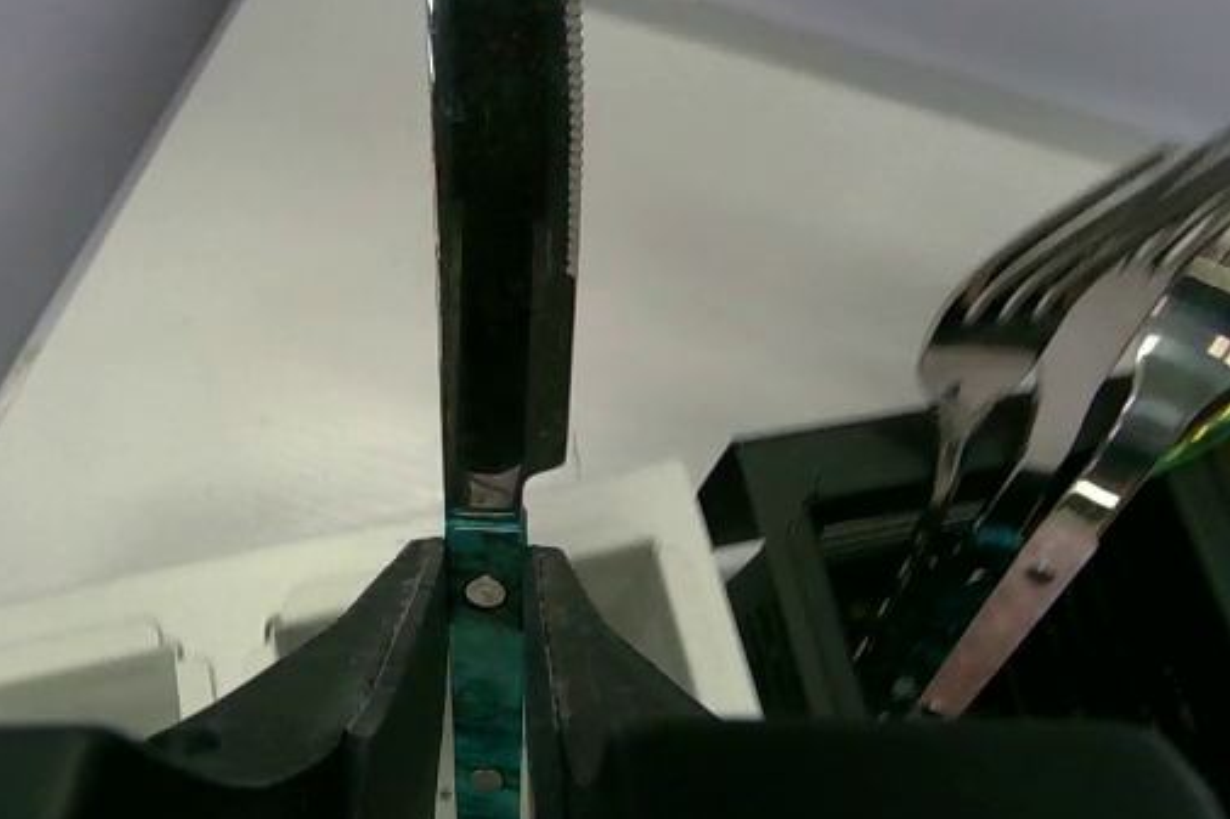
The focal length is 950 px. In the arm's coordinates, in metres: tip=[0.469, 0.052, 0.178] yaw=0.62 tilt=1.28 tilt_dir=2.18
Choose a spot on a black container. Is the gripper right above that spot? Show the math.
Black container: pixel (1177, 637)
Going straight down, the gripper lands at: (488, 565)
Offset right in the image ~ 0.142 m
Offset up in the image ~ -0.001 m
Image right, in the arm's axes = (cos(yaw), sin(yaw)) = (cos(0.62), sin(0.62)) = (0.814, 0.581)
Image up, in the arm's axes = (-sin(yaw), cos(yaw)) = (-0.581, 0.814)
Move = offset right * image right + offset up * image up = 0.142 * (0.814, 0.581) + (-0.001) * (-0.581, 0.814) = (0.116, 0.082) m
New position = tip + move = (0.469, 0.052) + (0.116, 0.082) = (0.585, 0.134) m
Length of the move = sqrt(0.116**2 + 0.082**2) = 0.142 m
Lined up (within 0.02 m)? 0.142 >= 0.02, so no
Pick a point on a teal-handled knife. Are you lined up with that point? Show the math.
Teal-handled knife: pixel (501, 3)
Going straight down, the gripper lands at: (488, 565)
Offset right in the image ~ -0.001 m
Offset up in the image ~ 0.039 m
Image right, in the arm's axes = (cos(yaw), sin(yaw)) = (cos(0.62), sin(0.62)) = (0.814, 0.581)
Image up, in the arm's axes = (-sin(yaw), cos(yaw)) = (-0.581, 0.814)
Move = offset right * image right + offset up * image up = -0.001 * (0.814, 0.581) + 0.039 * (-0.581, 0.814) = (-0.023, 0.031) m
New position = tip + move = (0.469, 0.052) + (-0.023, 0.031) = (0.446, 0.083) m
Length of the move = sqrt((-0.023)**2 + 0.031**2) = 0.039 m
Lined up (within 0.02 m)? 0.039 >= 0.02, so no
